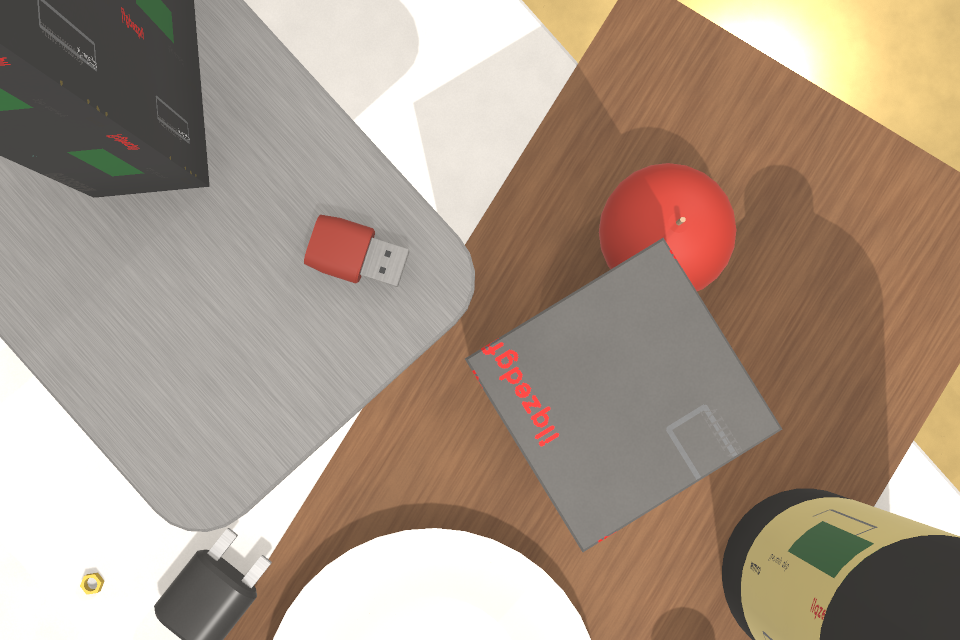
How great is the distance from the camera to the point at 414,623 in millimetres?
536

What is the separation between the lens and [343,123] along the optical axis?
1.082 feet

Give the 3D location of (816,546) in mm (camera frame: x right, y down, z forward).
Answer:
(139, 93, 433)

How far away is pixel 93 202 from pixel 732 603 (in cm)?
36.2

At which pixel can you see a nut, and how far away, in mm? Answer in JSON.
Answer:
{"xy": [87, 587], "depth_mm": 540}

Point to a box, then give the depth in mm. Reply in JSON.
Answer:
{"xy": [623, 394], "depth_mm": 336}

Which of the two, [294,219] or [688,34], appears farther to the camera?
[688,34]

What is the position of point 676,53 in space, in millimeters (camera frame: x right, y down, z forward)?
(104, -141, 555)

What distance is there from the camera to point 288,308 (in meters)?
0.327

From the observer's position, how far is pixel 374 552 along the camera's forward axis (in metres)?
0.524

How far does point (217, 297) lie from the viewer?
1.073ft

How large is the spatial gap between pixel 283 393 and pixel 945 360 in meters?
0.375

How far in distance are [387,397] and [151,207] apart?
236 millimetres

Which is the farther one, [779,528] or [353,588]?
[353,588]

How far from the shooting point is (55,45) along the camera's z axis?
21.1cm

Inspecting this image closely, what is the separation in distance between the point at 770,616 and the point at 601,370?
0.181 metres

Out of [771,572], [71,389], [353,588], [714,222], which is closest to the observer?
[71,389]

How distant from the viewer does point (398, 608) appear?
21.12 inches

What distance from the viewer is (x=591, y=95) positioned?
553 millimetres
